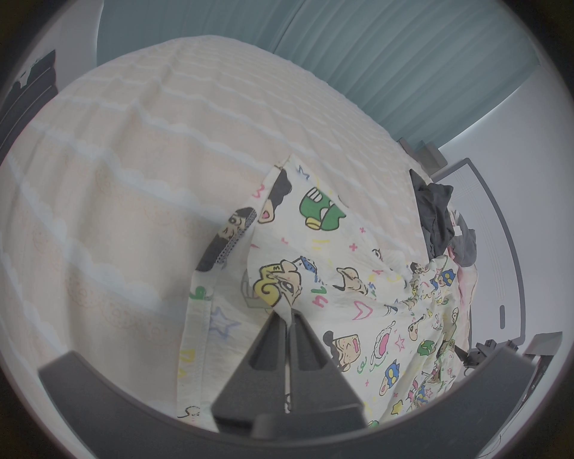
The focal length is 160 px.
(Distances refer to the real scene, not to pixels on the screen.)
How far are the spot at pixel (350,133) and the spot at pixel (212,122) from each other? 369 mm.
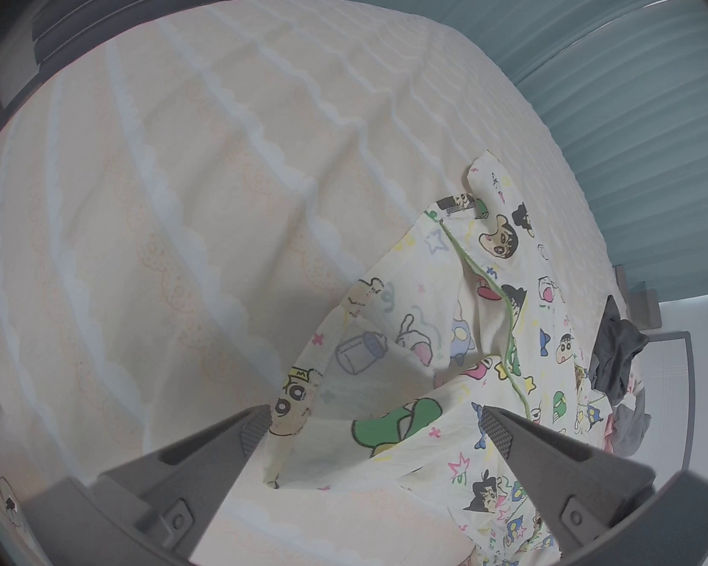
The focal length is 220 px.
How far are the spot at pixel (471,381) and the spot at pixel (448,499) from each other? 115 mm.
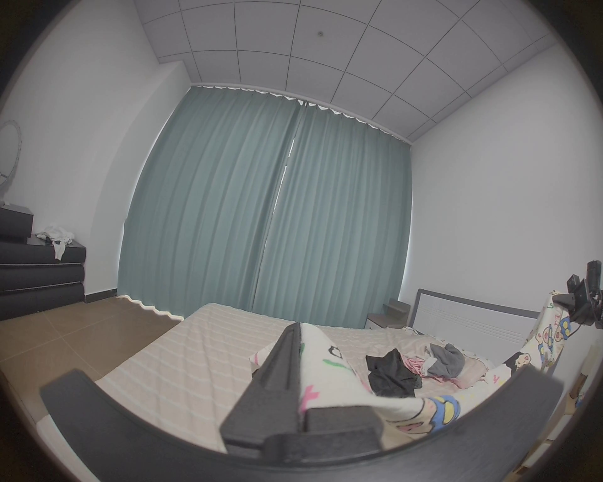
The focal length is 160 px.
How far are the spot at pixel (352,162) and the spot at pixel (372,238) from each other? 929 mm.
